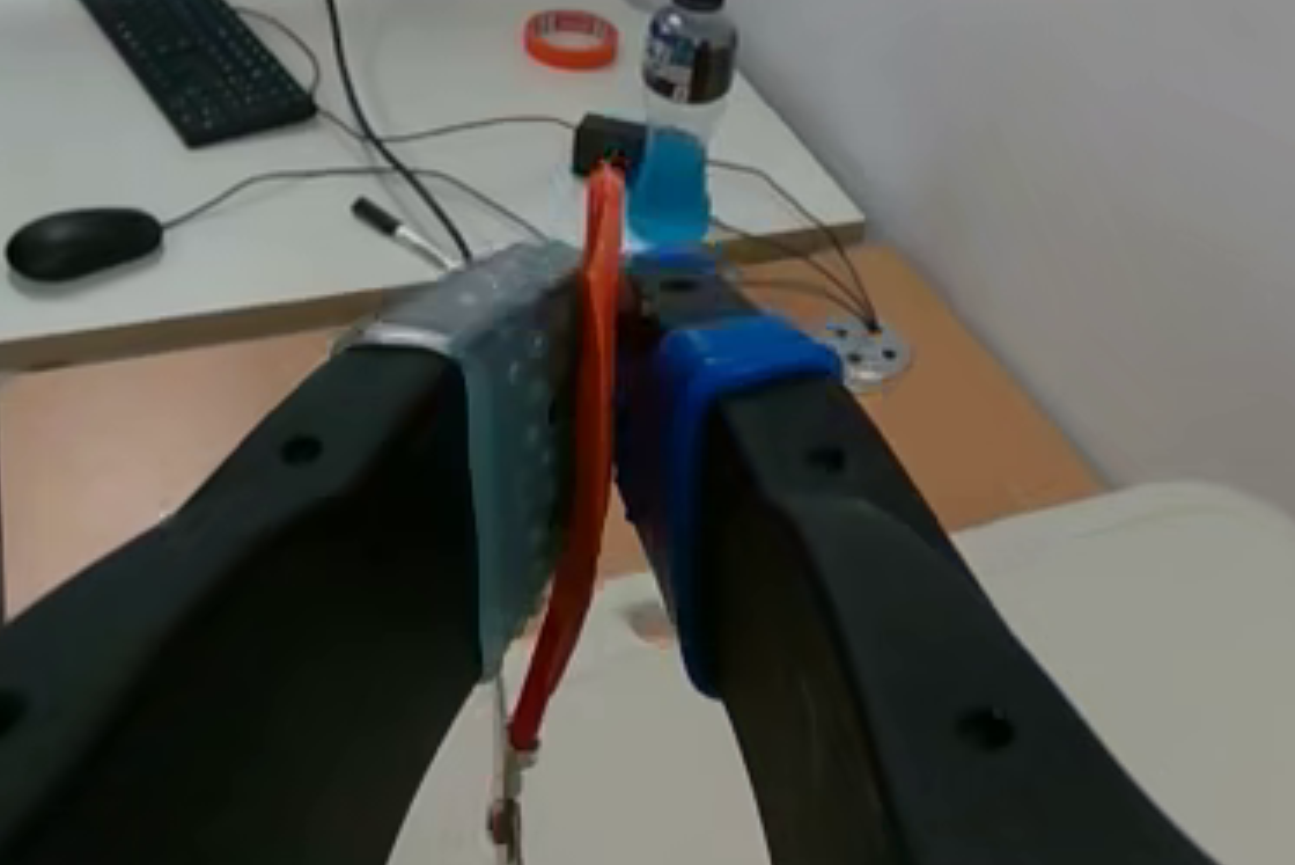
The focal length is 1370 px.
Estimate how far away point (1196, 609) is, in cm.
57.9
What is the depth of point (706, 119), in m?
1.05
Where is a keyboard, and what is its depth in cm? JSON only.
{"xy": [210, 74], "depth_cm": 116.8}
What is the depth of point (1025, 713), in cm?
6.6
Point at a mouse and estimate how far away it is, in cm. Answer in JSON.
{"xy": [64, 248], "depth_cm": 94.5}
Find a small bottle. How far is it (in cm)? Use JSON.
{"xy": [689, 39], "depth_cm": 98.5}
